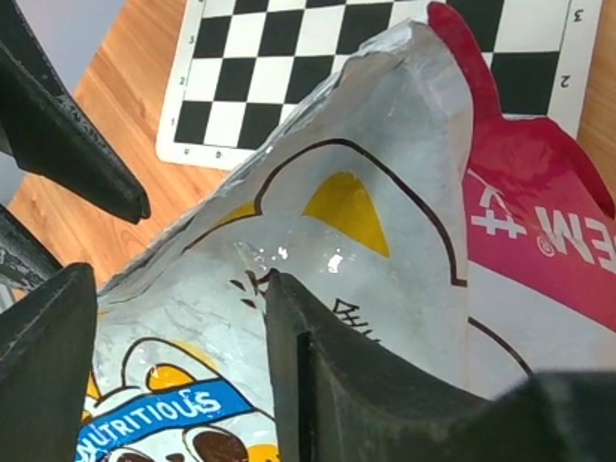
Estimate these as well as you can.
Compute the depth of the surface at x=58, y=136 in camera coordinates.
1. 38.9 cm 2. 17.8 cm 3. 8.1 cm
2. 17.8 cm
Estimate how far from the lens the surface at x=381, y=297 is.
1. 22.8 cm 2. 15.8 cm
2. 15.8 cm
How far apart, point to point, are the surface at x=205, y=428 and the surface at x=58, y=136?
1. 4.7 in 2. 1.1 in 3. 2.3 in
1. 4.7 in
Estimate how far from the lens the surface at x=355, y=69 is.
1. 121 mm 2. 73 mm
1. 121 mm
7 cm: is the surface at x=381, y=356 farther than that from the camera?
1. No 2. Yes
2. Yes
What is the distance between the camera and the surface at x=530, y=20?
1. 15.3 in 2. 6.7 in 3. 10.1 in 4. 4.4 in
1. 15.3 in
